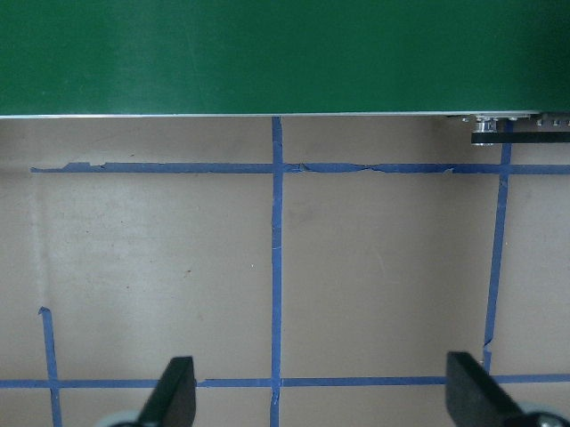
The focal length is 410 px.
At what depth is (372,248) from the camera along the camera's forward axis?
17.25 inches

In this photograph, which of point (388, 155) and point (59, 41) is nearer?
point (59, 41)

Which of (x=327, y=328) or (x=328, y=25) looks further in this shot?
(x=327, y=328)

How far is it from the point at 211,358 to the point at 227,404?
0.058 meters

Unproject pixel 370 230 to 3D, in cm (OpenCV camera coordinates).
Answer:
(8.4, 2.1, 43.5)

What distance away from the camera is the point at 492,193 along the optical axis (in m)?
0.432

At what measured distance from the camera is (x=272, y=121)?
0.414 meters

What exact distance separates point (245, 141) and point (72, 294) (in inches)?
9.66

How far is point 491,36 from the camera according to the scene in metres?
0.339

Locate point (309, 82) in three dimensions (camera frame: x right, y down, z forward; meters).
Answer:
(0.016, -0.106, 0.341)

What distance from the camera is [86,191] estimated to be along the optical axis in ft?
1.375

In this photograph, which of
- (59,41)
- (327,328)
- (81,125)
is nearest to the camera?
(59,41)

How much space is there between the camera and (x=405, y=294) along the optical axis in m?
0.448

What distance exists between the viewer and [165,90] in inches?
13.29

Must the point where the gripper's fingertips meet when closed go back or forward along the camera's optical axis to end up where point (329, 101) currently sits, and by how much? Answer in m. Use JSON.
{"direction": "forward", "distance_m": 0.183}

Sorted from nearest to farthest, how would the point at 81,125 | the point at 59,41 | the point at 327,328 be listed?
the point at 59,41 < the point at 81,125 < the point at 327,328

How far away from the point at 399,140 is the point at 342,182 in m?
0.072

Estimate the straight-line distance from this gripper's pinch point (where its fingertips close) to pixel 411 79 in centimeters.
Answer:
26.4

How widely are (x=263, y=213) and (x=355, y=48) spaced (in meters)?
0.184

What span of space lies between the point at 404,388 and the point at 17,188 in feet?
1.534

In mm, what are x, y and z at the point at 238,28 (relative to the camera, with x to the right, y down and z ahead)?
(-42, -148, 334)

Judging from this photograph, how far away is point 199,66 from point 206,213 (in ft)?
0.497

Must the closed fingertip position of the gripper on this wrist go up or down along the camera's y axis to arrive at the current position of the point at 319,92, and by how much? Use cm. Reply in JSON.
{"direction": "up", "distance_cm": 15.8}

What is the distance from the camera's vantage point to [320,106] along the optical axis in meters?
0.343

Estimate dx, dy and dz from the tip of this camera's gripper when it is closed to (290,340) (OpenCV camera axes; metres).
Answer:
(-0.010, 0.083, 0.293)

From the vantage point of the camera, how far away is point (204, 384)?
45.9cm

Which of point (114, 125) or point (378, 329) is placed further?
point (378, 329)
